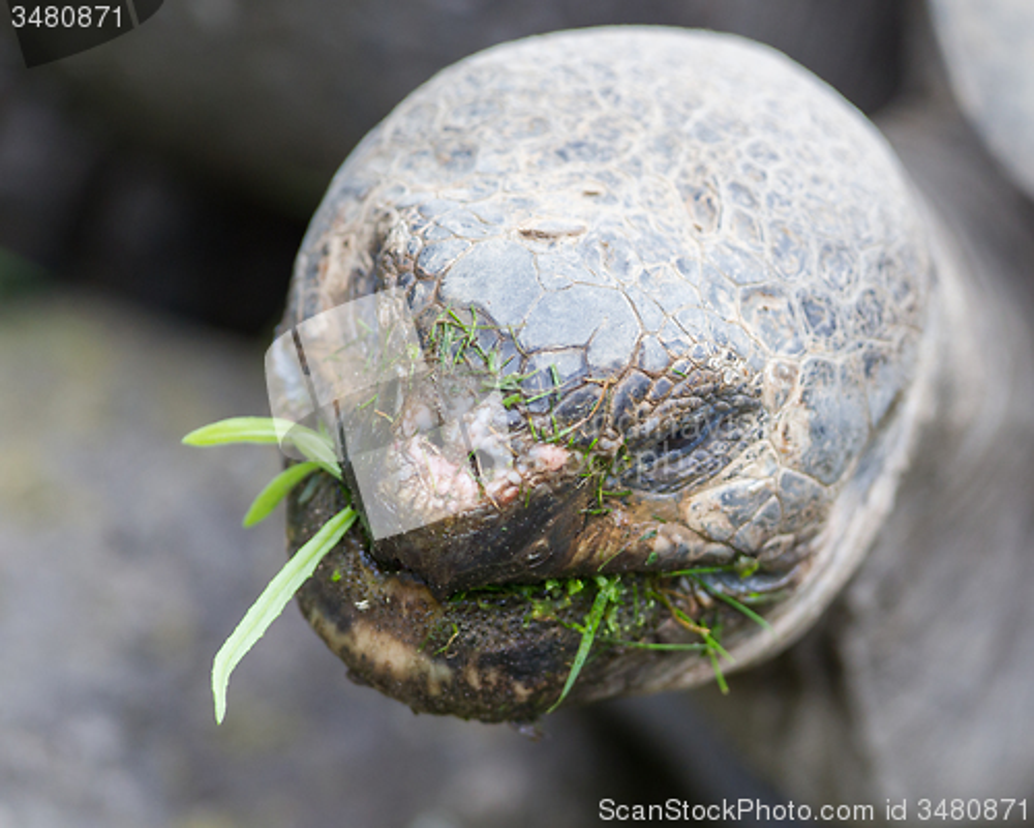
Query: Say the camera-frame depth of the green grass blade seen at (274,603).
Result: about 25.7 centimeters
